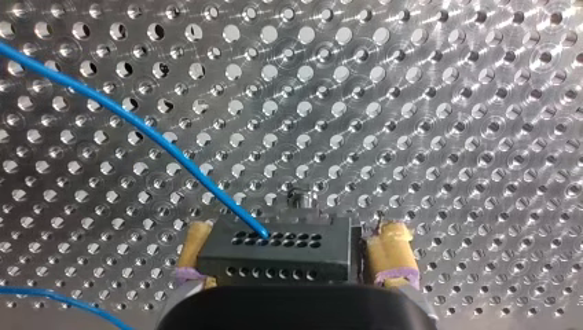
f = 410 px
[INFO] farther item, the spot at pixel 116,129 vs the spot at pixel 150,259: the spot at pixel 150,259
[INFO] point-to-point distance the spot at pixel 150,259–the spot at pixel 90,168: 73 mm
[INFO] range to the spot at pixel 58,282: 295 mm
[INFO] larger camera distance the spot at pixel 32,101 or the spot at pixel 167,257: the spot at pixel 167,257
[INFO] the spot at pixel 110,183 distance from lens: 260 mm
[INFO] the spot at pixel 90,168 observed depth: 256 mm
